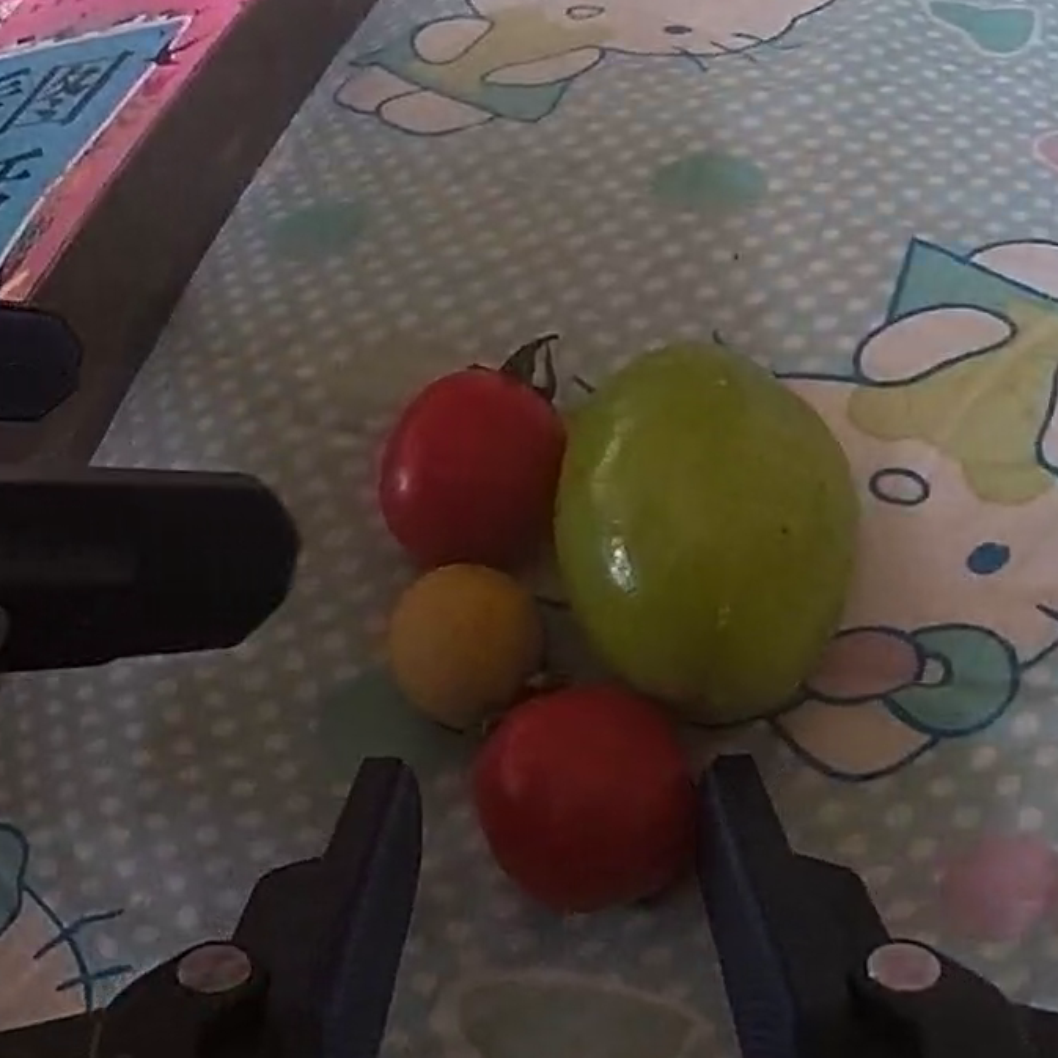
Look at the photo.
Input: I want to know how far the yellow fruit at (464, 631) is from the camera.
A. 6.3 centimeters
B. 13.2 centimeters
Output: B
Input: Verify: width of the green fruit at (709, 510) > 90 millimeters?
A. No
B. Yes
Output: A
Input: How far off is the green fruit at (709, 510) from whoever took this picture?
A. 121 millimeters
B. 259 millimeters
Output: A
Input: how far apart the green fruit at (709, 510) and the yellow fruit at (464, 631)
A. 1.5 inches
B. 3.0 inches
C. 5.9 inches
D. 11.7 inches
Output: A
